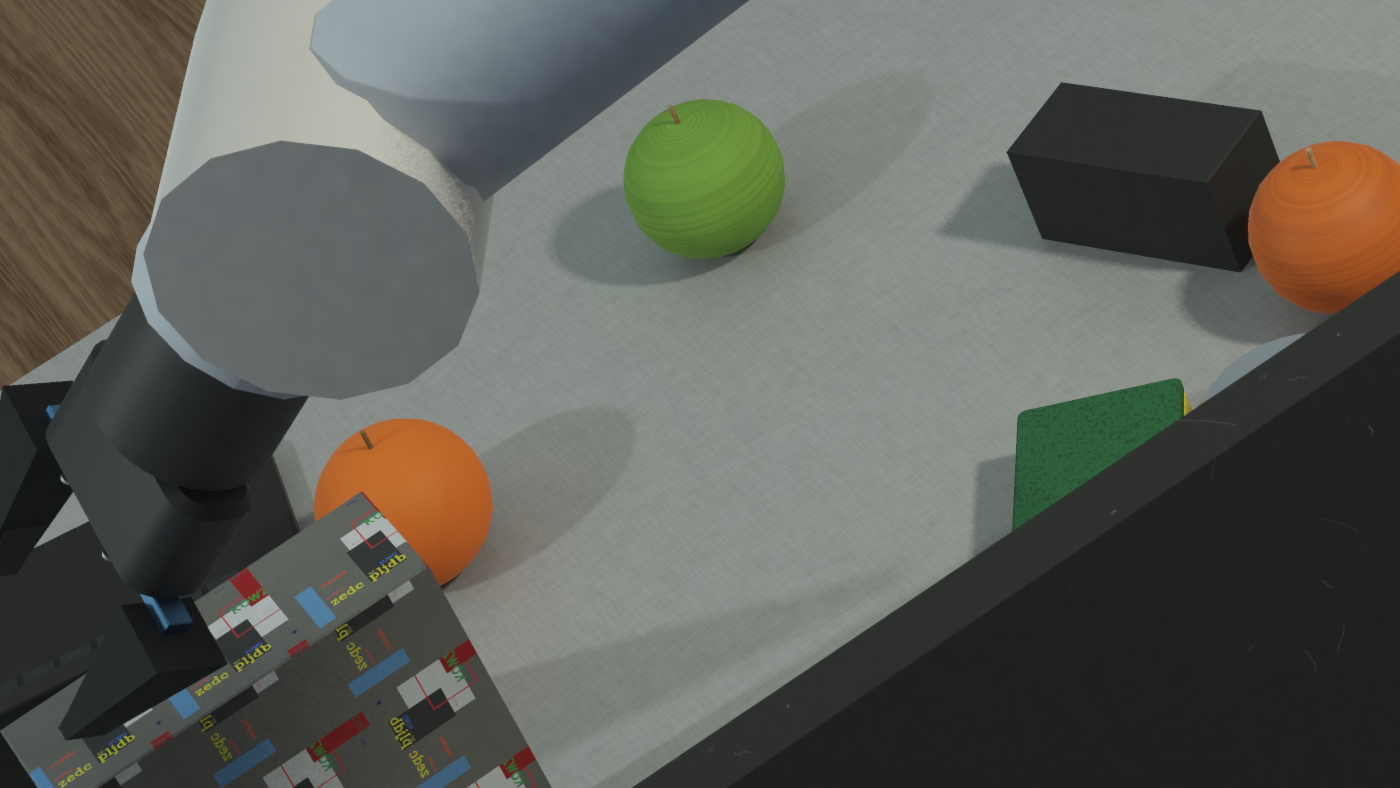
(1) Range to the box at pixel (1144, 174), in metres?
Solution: 2.0
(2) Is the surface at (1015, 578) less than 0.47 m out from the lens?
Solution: no
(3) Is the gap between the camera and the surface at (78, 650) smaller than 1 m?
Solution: no
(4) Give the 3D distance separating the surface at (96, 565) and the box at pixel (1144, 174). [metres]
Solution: 0.5
